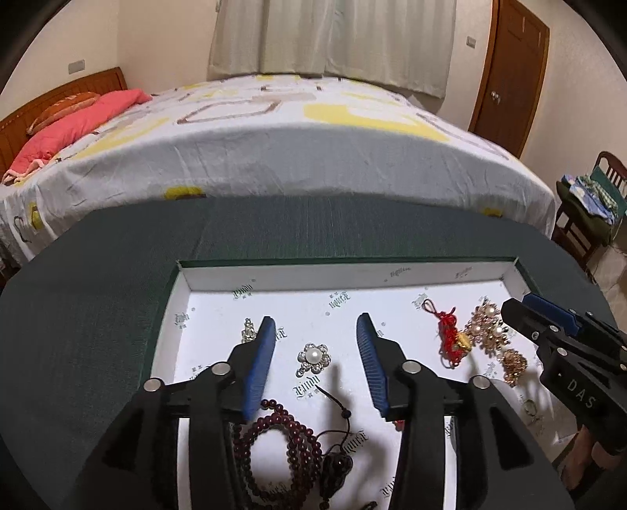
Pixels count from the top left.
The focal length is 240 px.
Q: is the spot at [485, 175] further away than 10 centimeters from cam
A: Yep
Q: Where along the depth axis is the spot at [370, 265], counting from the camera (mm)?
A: 180
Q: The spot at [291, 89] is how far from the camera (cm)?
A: 67.2
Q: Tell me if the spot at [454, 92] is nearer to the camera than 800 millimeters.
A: Nope
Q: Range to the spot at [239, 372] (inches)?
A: 3.1
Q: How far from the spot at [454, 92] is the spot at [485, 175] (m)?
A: 1.685
